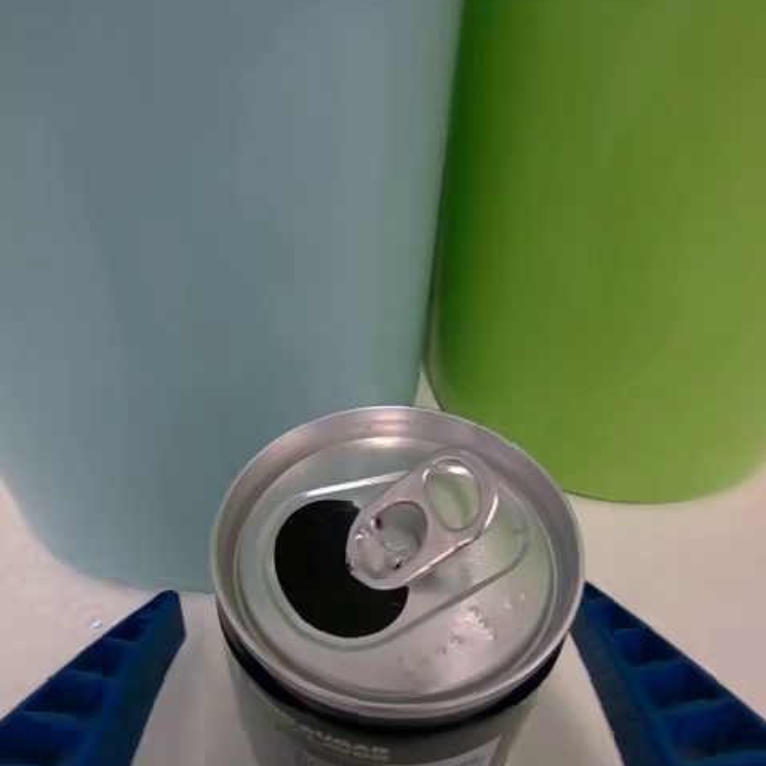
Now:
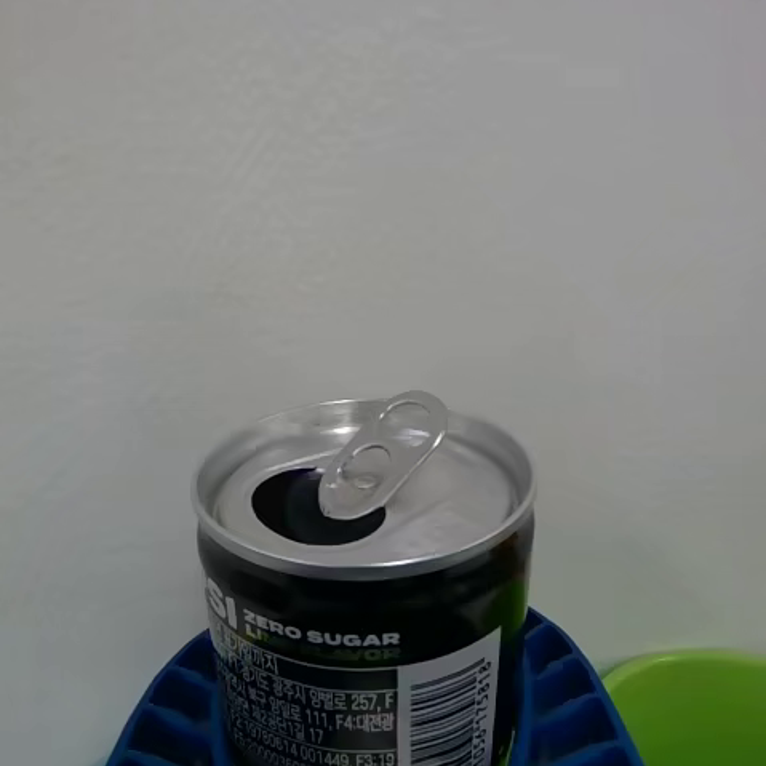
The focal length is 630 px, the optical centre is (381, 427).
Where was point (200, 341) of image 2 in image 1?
out of view
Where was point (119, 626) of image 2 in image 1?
out of view
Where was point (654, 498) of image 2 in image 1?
out of view
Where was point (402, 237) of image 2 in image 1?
out of view
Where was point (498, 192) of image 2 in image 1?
out of view
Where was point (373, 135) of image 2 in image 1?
out of view
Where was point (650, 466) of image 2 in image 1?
out of view
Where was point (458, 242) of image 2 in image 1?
out of view
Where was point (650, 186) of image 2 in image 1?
out of view
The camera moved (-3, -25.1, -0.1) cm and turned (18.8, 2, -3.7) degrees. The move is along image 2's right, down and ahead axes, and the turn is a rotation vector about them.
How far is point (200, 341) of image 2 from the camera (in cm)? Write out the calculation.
In image 1: out of view, so can't triangulate
Depth ≈ 16.0 cm
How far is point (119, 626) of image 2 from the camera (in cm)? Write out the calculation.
In image 1: out of view, so can't triangulate
Depth ≈ 19.0 cm
